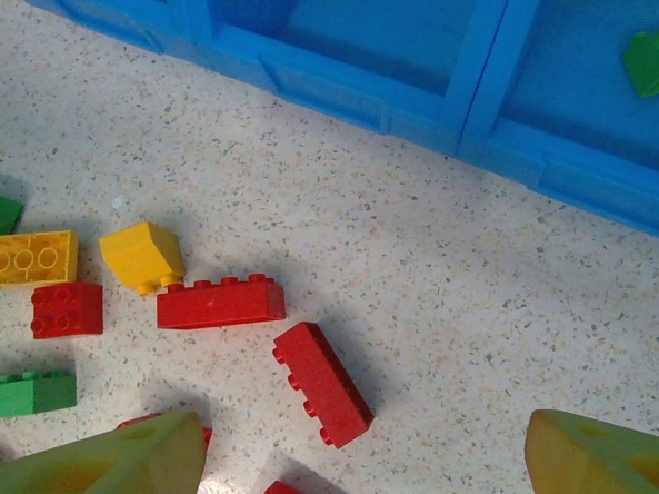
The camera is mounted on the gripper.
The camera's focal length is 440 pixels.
Which of right or left would make the claim 'the yellow-orange lego at [141, 253] isn't on the gripper's ___' a lie, judging by the camera view? Answer: left
Sweeping left in the camera image, does the gripper travel away from or toward the green brick at [36, 392]? Answer: toward
If the yellow-orange lego at [141, 253]'s image x-coordinate (increasing rightward) were mistakenly reported using the green brick at [36, 392]'s, would the value be too large or too small? Answer: too small
